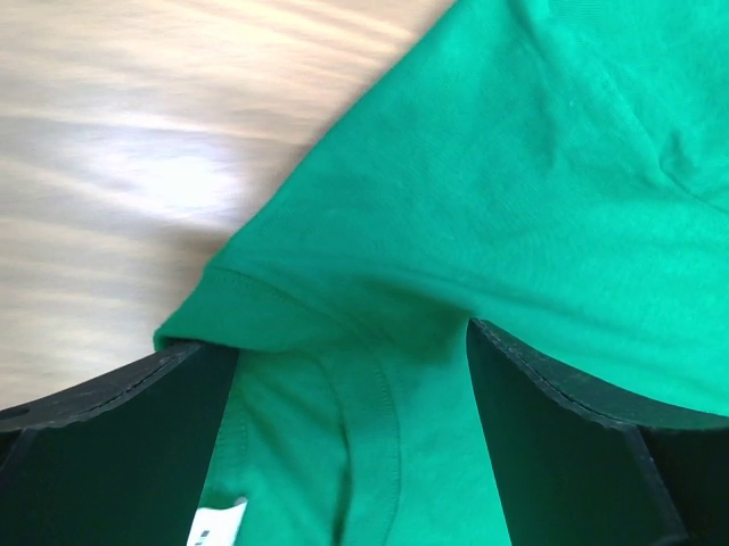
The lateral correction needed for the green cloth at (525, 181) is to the right.
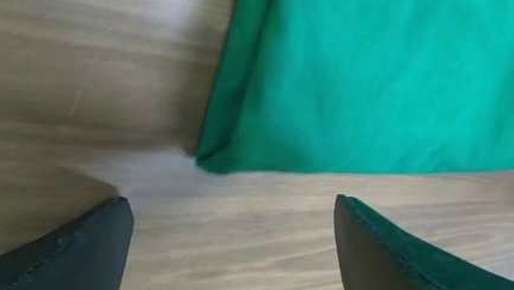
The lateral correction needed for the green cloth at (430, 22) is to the right.
